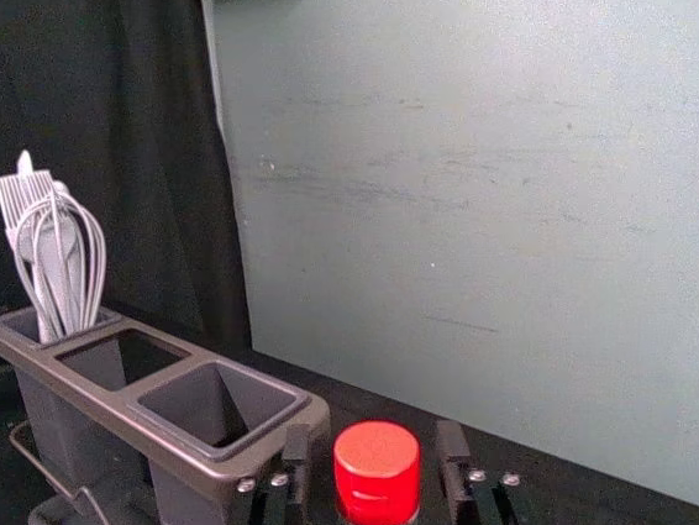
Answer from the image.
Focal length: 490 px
| distance camera to the red cap | 15 centimetres. |
| less depth (the spot at pixel (683, 278) vs the spot at pixel (54, 523)) | The spot at pixel (54, 523). |
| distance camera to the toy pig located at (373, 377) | Can't see any toy pig. |
